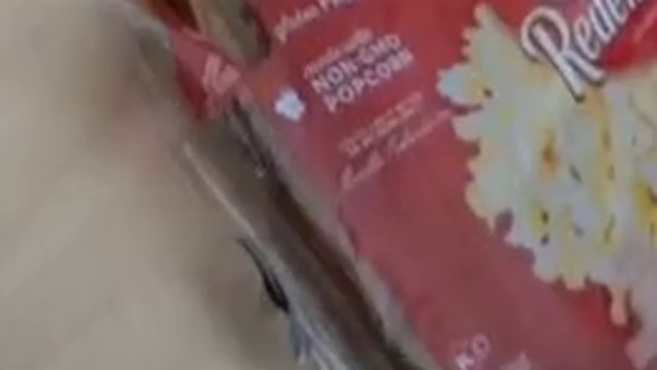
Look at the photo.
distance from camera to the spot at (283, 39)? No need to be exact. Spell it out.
eleven centimetres
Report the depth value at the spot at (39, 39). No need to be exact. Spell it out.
eleven centimetres
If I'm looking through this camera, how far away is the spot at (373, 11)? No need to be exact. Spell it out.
twelve centimetres
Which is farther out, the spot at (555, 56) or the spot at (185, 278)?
the spot at (555, 56)
